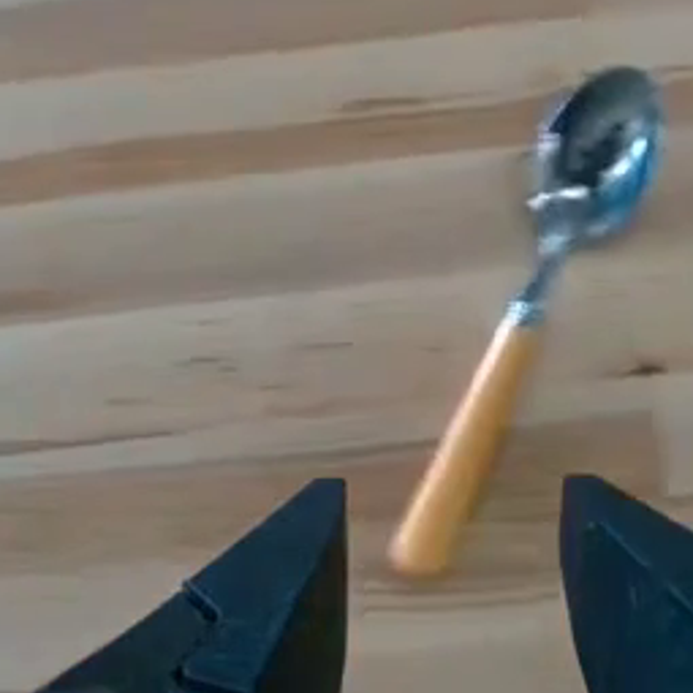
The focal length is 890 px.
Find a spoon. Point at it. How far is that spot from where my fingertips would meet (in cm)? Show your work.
Where the fingertips would meet: at (466, 510), depth ≈ 10.9 cm
Spoon: at (596, 145), depth ≈ 32.4 cm
Ahead = object depth − fingertip depth = 32.4 − 10.9 = 21.5 cm
Right of the fingertips ≈ 6.8 cm
Down from the fingertips ≈ -9.7 cm
Distance = √(ahead² + right² + down²) = √(21.5² + 6.8² + (-9.7)²) = 24.5 cm
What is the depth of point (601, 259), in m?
0.33
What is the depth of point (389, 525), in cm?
32.5
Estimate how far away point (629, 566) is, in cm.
8.4
